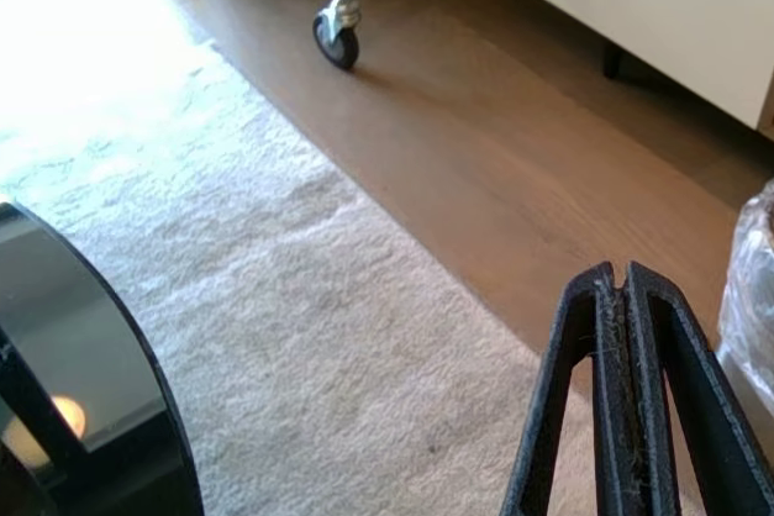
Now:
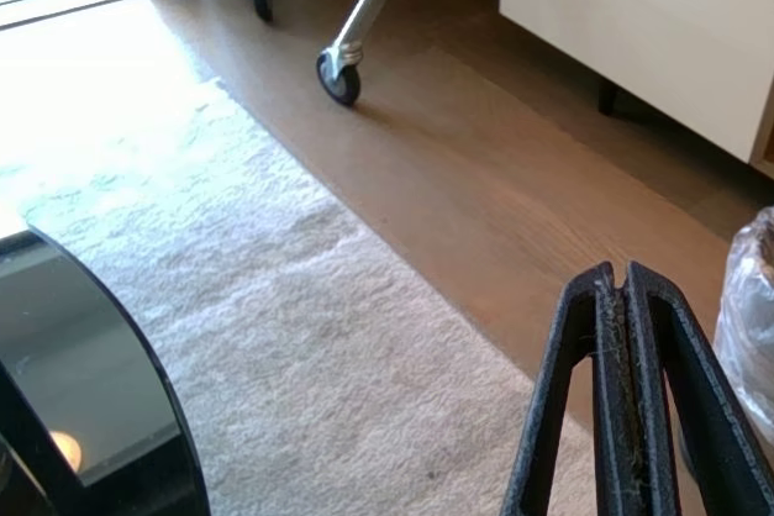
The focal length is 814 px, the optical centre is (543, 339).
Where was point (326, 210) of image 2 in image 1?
[325, 177]
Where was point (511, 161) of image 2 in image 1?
[513, 126]
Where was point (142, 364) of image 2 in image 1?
[131, 349]
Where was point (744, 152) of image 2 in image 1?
[752, 118]
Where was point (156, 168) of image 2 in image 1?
[150, 134]
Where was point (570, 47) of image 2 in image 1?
[574, 8]
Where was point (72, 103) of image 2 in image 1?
[63, 66]
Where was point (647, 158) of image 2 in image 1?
[652, 123]
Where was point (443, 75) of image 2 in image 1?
[444, 37]
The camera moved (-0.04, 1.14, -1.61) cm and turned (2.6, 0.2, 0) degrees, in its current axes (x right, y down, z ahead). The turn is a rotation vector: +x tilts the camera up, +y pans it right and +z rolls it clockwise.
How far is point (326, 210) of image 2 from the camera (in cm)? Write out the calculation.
In image 1: (325, 177)
Lens distortion: small
Without the rotation = (325, 177) rotated by (-2.6, -0.2, 0) degrees = (324, 215)
Disparity in y = 215 - 210 = 5 px, too small to triangulate
Depth by eye ≈ 125.8 cm
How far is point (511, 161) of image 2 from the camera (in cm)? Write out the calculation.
In image 1: (513, 126)
Lens distortion: small
Without the rotation = (513, 126) rotated by (-2.6, -0.2, 0) degrees = (510, 165)
Disparity in y = 165 - 161 = 4 px, too small to triangulate
Depth by eye ≈ 138.3 cm
